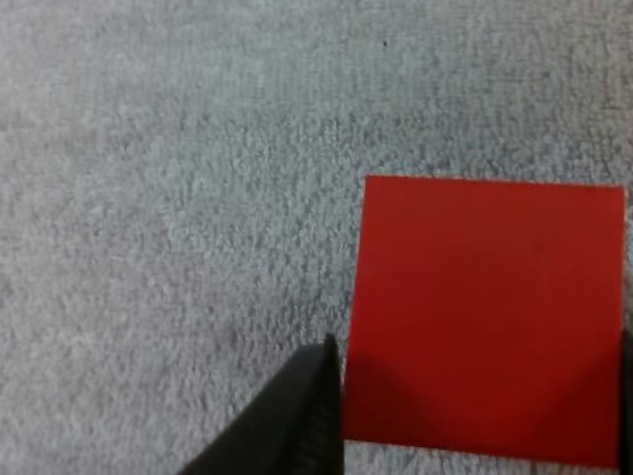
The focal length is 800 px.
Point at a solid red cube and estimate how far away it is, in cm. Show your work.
Location: (484, 339)
Opposite edges: (353, 314), (621, 327)
Size in pixels = sqrt((621 - 353)^2 + (327 - 314)^2) = 268 px
Physical size: about 3.9 cm
Depth = focal length * physical size / size in pixels = 800 * 3.9 / 268 = 11.6 cm
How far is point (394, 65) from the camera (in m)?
0.22
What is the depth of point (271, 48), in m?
0.23
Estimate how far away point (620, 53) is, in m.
0.21
